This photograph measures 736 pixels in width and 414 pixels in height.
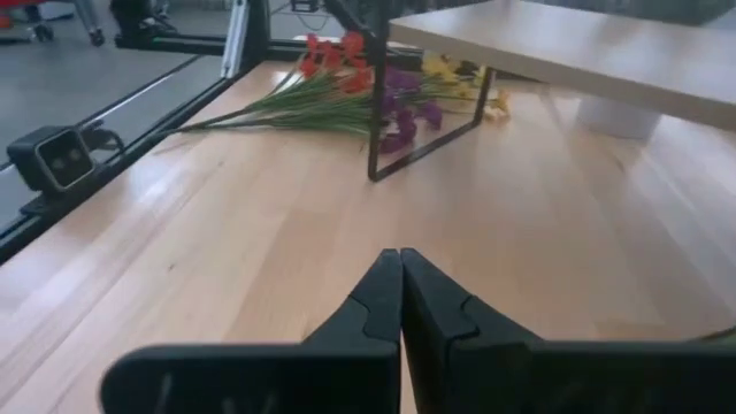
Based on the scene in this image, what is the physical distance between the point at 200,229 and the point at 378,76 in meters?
0.192

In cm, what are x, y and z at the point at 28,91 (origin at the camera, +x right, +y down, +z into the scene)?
(-224.5, -76.2, 245.3)

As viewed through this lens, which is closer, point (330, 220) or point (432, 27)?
point (432, 27)

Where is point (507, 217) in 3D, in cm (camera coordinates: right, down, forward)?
(12.4, 1.0, 33.6)

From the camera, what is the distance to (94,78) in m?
2.647

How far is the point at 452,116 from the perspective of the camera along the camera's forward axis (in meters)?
0.496

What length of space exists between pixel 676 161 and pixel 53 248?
0.622 metres

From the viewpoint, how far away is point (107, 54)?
3.076m

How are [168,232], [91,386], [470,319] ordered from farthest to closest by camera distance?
[168,232] → [91,386] → [470,319]

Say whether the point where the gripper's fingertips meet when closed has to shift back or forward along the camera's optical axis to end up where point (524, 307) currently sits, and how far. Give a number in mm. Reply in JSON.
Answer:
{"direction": "forward", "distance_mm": 150}

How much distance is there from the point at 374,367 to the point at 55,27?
4713mm

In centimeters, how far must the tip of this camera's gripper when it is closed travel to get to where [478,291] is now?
17.9

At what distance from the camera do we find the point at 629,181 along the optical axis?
392 millimetres

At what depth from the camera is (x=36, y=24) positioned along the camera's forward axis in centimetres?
320.8

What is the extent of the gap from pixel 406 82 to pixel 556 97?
24.7cm

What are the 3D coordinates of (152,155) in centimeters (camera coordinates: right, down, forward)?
(-23.1, -5.5, 39.8)

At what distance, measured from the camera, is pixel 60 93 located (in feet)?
8.031

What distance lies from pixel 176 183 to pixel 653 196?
1.543 ft

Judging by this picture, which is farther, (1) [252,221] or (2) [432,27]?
(1) [252,221]

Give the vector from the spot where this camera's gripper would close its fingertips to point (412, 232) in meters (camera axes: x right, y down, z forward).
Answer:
(0.026, 0.003, 0.207)

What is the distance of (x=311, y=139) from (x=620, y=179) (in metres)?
0.339

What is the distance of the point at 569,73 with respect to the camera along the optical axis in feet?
0.683

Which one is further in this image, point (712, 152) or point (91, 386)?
point (712, 152)

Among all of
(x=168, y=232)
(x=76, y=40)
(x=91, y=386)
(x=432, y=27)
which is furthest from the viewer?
(x=76, y=40)

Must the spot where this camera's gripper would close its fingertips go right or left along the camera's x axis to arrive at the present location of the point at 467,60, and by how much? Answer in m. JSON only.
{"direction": "right", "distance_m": 0.054}

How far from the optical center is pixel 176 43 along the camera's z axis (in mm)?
675

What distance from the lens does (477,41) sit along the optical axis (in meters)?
0.242
